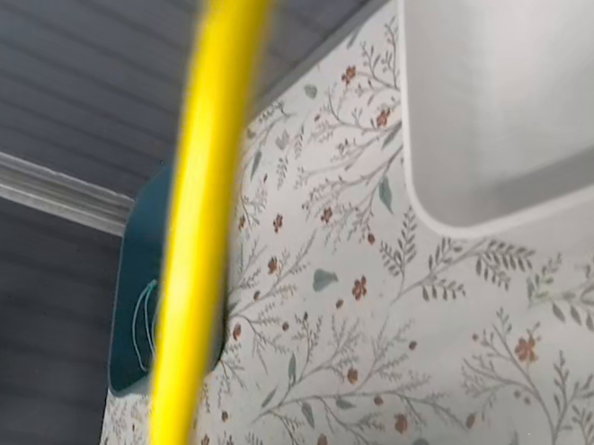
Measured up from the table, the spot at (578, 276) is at 0.0in.
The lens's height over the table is 12.2in.
